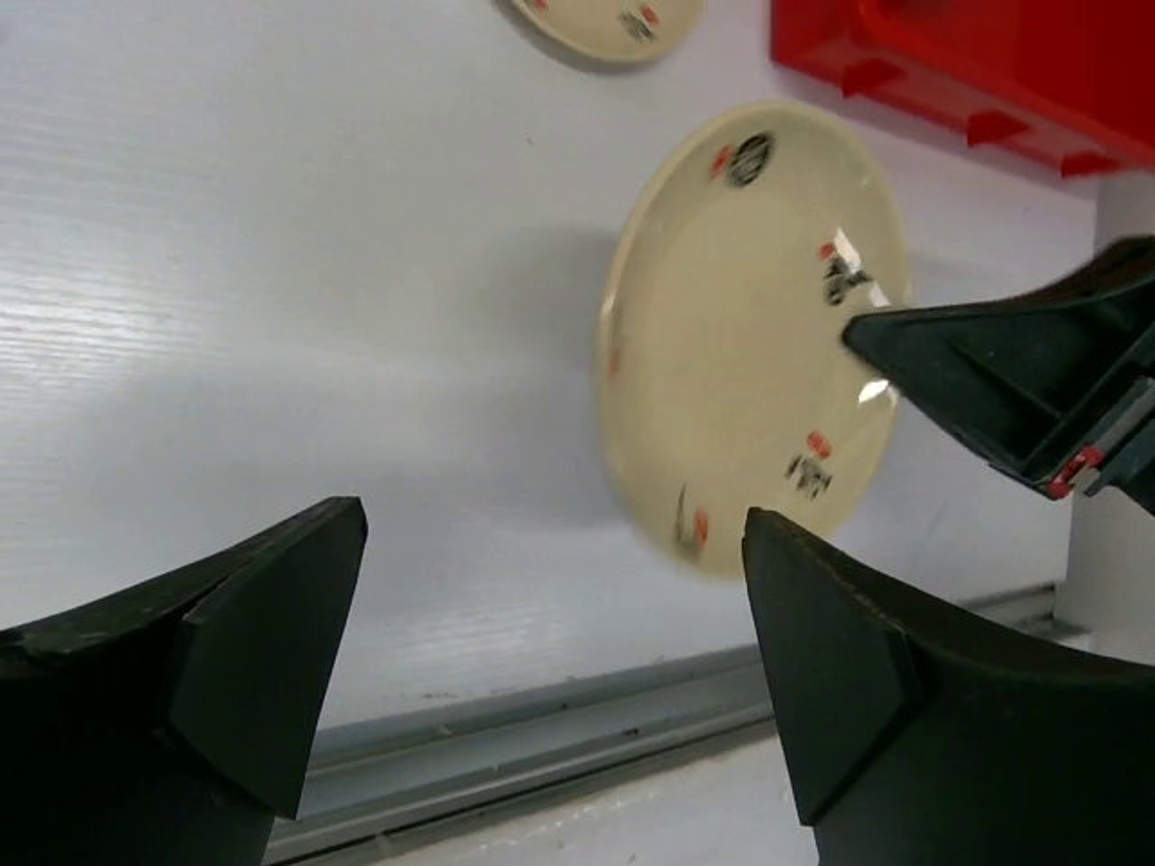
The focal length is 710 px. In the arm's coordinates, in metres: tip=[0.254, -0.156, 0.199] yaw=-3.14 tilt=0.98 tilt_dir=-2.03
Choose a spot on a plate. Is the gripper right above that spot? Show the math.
Plate: pixel (740, 343)
Spot straight below the gripper: (328, 461)
Offset right in the picture ≈ 0.109 m
Offset up in the picture ≈ 0.046 m
Picture right, in the arm's axes = (cos(yaw), sin(yaw)) = (cos(-3.14), sin(-3.14)) = (-1.000, -0.002)
Picture up, in the arm's axes = (-sin(yaw), cos(yaw)) = (0.002, -1.000)
Move = offset right × picture right + offset up × picture up = 0.109 × (-1.000, -0.002) + 0.046 × (0.002, -1.000) = (-0.109, -0.046) m
New position = tip + move = (0.254, -0.156) + (-0.109, -0.046) = (0.145, -0.202) m
Length of the move = √((-0.109)² + (-0.046)²) = 0.118 m
Lined up (within 0.02 m)? 0.118 ≥ 0.02, so no
